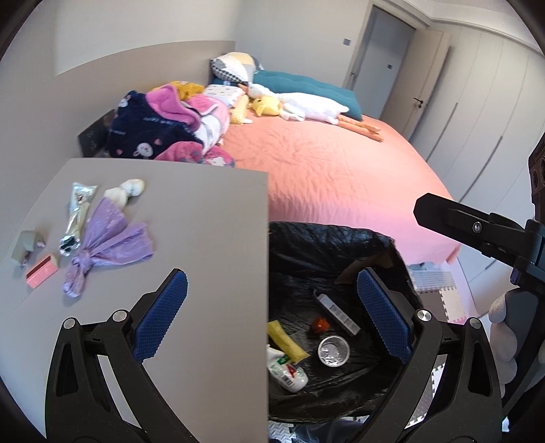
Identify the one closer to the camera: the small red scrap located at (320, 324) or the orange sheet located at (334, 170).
small red scrap
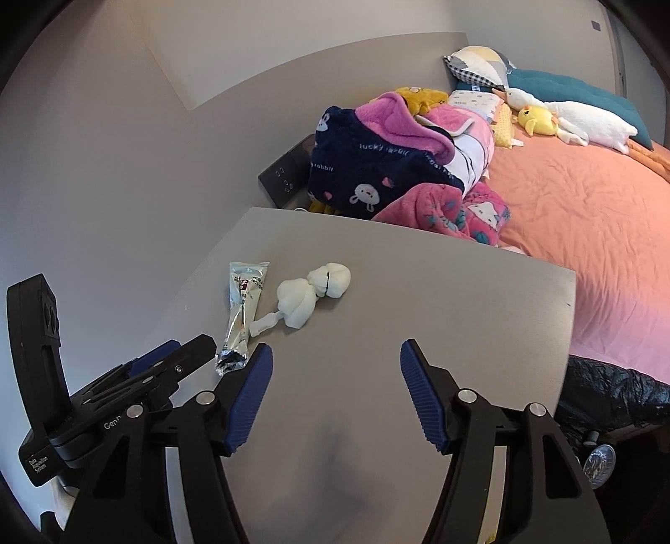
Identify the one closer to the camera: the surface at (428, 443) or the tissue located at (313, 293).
surface at (428, 443)
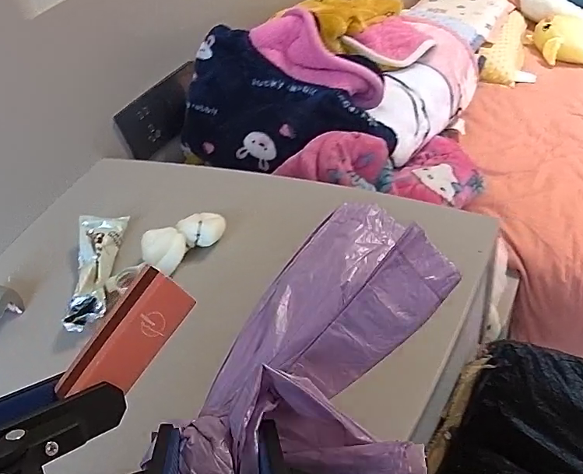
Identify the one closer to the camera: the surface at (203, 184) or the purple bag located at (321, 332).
purple bag located at (321, 332)
